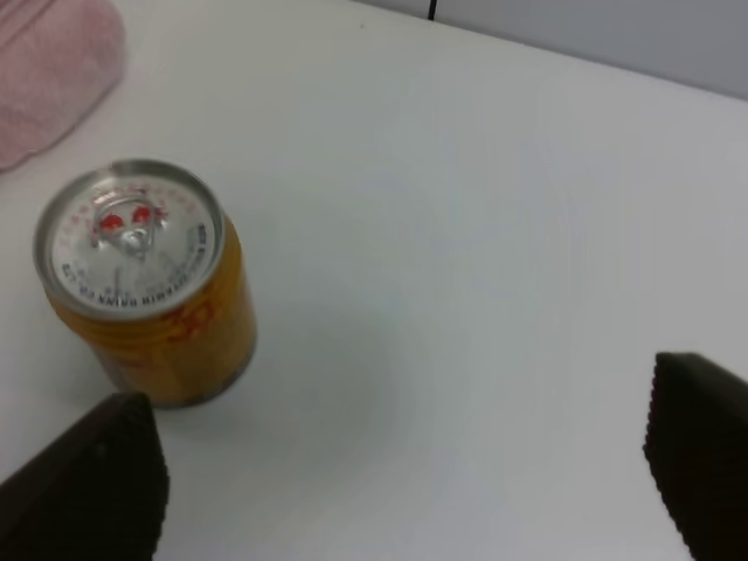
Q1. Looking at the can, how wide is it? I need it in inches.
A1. approx. 2 inches

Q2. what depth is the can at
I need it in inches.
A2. approx. 9 inches

